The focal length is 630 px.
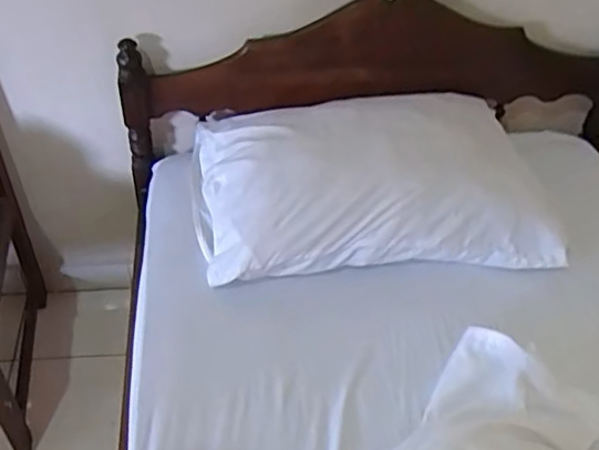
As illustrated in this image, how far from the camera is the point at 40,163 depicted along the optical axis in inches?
65.25

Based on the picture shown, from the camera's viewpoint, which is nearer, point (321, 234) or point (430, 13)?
point (321, 234)

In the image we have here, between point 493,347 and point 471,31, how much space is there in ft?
2.208

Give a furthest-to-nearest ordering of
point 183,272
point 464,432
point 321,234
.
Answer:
point 183,272 → point 321,234 → point 464,432

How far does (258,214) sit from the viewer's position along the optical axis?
1.129 m

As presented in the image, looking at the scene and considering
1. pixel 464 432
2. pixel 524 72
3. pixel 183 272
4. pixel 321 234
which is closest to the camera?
pixel 464 432

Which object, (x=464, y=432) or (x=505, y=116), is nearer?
(x=464, y=432)

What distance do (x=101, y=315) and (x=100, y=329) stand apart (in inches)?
3.68

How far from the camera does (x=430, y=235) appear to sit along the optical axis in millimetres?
1161

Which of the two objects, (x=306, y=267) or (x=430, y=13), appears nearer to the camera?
(x=306, y=267)

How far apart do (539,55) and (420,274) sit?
58.0 centimetres

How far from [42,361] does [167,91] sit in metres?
0.864

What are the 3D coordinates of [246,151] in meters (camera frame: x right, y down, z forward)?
(-0.104, -0.143, 1.211)

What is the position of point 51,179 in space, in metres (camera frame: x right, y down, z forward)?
(-0.689, -0.128, 1.677)

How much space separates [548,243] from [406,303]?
27.0 cm

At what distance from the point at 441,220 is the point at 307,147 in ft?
0.893

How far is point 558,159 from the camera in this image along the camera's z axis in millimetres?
1461

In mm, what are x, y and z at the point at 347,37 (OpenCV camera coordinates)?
(93, -375, 1265)

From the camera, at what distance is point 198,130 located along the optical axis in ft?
4.619

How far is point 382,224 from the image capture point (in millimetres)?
1133

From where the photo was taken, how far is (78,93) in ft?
5.094

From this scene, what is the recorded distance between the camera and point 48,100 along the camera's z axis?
1584mm

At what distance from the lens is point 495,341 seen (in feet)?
3.427
